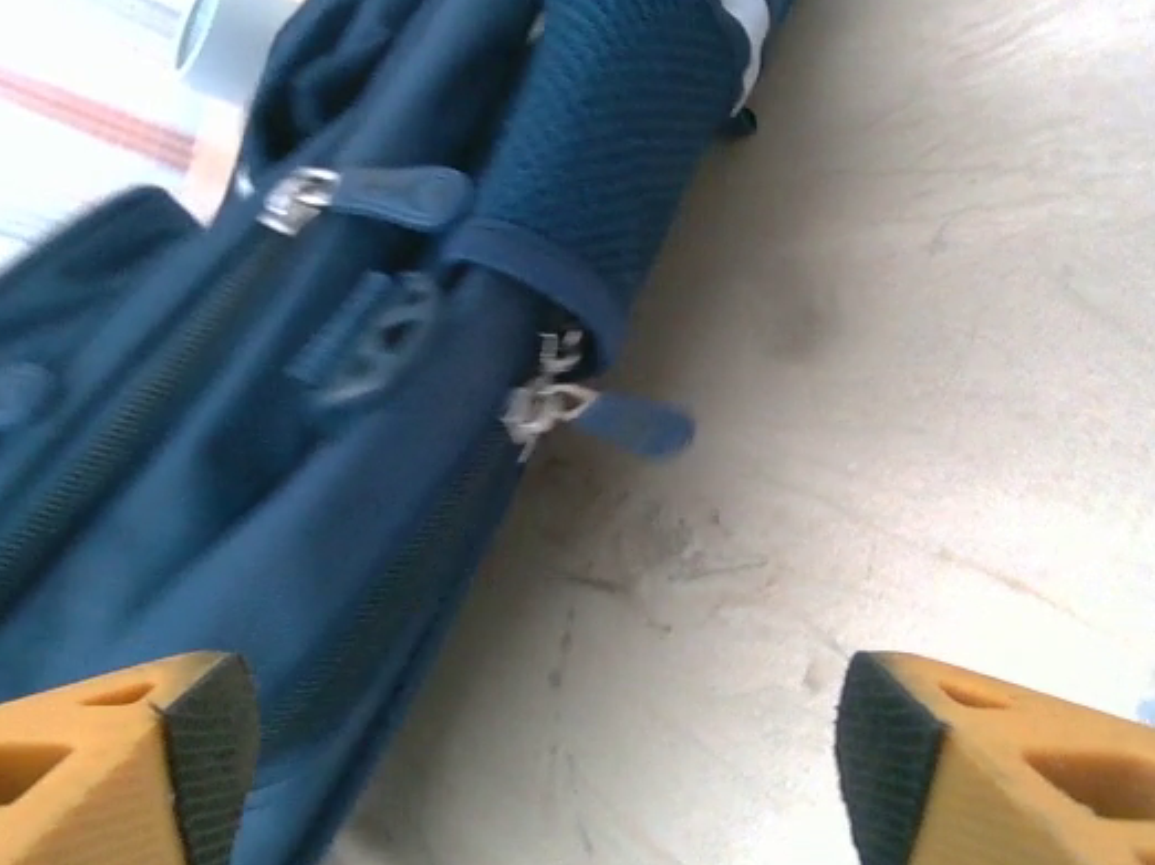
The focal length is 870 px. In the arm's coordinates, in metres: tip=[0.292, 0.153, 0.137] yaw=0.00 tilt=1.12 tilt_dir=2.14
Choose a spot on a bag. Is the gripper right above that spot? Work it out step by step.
Bag: at (246, 436)
Going straight down, the gripper lands at: (1018, 724)
Error right in the picture ≈ -0.113 m
Error up in the picture ≈ 0.063 m
Picture right, in the arm's axes = (cos(yaw), sin(yaw)) = (cos(0.00), sin(0.00)) = (1.000, 0.000)
Picture up, in the arm's axes = (-sin(yaw), cos(yaw)) = (0.000, 1.000)
Move = error right * picture right + error up * picture up = -0.113 * (1.000, 0.000) + 0.063 * (0.000, 1.000) = (-0.113, 0.063) m
New position = tip + move = (0.292, 0.153) + (-0.113, 0.063) = (0.179, 0.216) m
Distance to move = sqrt((-0.113)^2 + 0.063^2) = 0.129 m
Lined up (within 0.02 m)? 0.129 >= 0.02, so no
